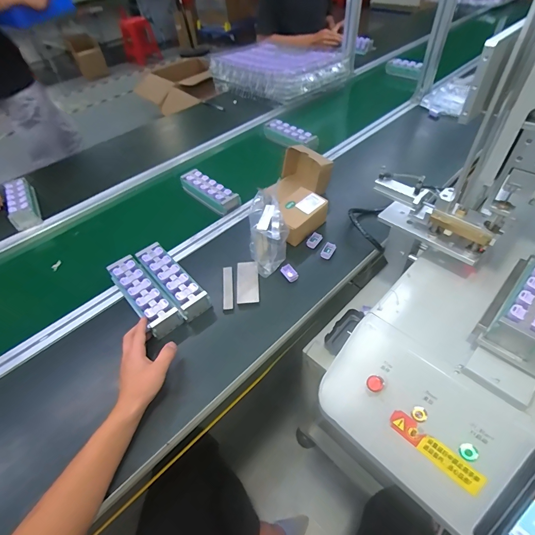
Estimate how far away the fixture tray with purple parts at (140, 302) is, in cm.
60.8
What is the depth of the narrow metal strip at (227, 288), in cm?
64.5
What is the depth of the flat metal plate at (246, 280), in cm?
65.3
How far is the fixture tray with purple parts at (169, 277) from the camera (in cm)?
64.5
